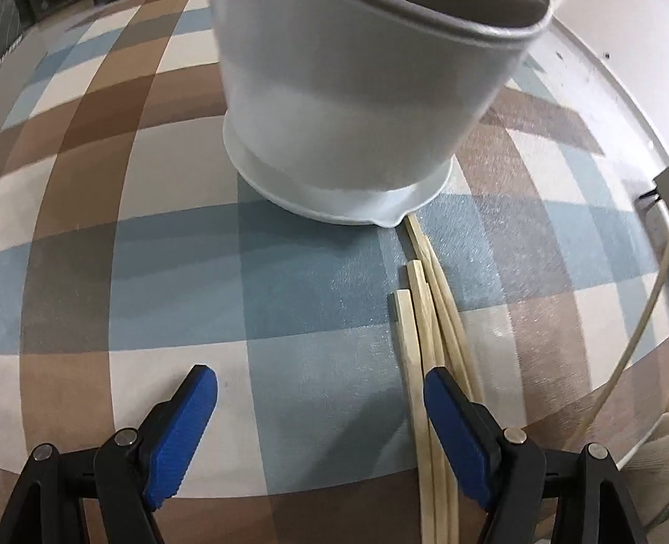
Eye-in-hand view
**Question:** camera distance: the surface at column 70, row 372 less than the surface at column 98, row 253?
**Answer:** Yep

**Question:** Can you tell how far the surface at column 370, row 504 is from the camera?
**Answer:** Along the camera's viewing axis, the surface at column 370, row 504 is 4.2 inches out.

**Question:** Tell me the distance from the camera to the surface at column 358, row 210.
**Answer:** The surface at column 358, row 210 sits 5.2 inches from the camera.

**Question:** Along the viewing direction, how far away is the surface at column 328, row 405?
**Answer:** The image puts the surface at column 328, row 405 at a depth of 4.7 inches.

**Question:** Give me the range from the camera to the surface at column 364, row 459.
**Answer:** The estimated depth of the surface at column 364, row 459 from the camera is 4.4 inches.

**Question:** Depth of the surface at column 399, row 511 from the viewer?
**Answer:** Relative to the camera, the surface at column 399, row 511 sits at a depth of 4.2 inches.

